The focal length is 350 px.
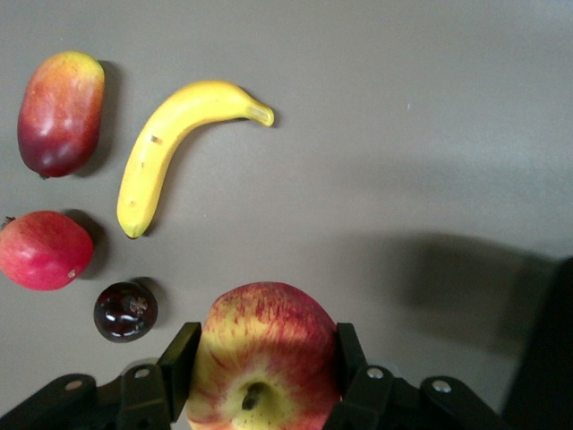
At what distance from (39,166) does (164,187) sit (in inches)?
4.37

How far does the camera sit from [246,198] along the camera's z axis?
1.180 ft

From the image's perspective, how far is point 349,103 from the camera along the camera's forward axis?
0.337m

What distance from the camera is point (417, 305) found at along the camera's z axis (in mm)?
366

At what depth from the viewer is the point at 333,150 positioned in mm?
345

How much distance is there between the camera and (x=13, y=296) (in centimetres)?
39.7

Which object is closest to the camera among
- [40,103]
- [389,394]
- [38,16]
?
[389,394]

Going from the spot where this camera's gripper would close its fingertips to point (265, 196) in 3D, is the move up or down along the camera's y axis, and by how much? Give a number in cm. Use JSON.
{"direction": "up", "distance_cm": 8.5}

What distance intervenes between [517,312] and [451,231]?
0.113 metres

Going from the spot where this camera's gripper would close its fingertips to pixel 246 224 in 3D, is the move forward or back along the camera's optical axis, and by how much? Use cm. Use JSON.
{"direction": "forward", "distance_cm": 20.0}

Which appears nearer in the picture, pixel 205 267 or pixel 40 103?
pixel 40 103

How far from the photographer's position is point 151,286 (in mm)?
383

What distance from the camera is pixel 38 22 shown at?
344 millimetres

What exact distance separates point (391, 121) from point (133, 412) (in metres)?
0.320

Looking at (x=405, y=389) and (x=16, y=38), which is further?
(x=16, y=38)

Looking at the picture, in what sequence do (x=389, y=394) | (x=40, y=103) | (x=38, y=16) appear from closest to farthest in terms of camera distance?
(x=389, y=394)
(x=40, y=103)
(x=38, y=16)

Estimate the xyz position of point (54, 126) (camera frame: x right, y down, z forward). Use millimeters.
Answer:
(-209, -82, 306)

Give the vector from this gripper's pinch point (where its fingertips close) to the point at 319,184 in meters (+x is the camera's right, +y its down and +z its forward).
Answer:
(0.040, -0.097, 0.188)

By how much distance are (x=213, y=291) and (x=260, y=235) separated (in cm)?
8.3

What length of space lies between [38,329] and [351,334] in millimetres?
420

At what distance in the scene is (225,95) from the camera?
314 mm

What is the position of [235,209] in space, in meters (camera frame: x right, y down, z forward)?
(-0.057, -0.010, 0.362)

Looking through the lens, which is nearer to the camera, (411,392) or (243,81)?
(411,392)

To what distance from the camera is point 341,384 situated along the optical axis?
13.1 centimetres

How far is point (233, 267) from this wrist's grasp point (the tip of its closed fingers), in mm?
215

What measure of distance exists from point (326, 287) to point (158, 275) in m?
0.184

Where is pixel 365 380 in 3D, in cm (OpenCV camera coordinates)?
(2.4, 5.2, 11.0)
